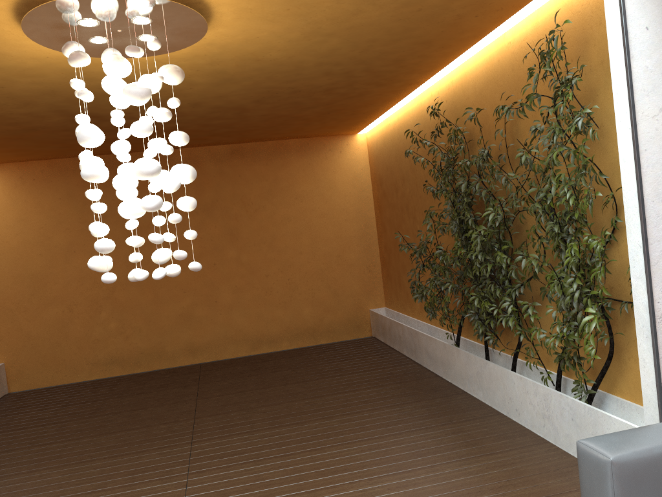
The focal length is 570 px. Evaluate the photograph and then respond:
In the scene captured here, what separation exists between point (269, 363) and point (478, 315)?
3.52 m

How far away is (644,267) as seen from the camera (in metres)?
2.89

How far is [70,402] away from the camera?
661 centimetres

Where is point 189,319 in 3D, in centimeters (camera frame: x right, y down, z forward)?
(-197, 99, 801)

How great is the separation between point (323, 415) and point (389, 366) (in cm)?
163

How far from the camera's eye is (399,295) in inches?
308

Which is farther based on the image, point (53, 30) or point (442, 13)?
point (442, 13)

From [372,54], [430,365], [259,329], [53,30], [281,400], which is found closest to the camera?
[53,30]

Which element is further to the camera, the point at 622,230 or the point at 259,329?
the point at 259,329

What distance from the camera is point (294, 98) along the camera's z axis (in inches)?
227

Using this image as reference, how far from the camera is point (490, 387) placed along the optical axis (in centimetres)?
482

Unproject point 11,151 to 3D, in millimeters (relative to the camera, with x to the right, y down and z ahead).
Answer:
(-3787, -1147, 6804)

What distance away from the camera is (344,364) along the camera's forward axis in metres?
6.92

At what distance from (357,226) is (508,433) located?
4654mm

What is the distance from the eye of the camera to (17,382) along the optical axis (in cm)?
758

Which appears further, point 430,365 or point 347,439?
point 430,365

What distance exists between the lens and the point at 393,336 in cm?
745

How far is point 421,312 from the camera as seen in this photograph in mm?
7015

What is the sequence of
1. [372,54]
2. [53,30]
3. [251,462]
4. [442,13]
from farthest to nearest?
[372,54]
[251,462]
[442,13]
[53,30]

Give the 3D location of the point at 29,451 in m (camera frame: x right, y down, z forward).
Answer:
(-2.67, 1.79, 5.07)

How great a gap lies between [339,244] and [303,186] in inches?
39.0

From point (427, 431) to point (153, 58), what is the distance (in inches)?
135

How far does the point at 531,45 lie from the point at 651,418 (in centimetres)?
258
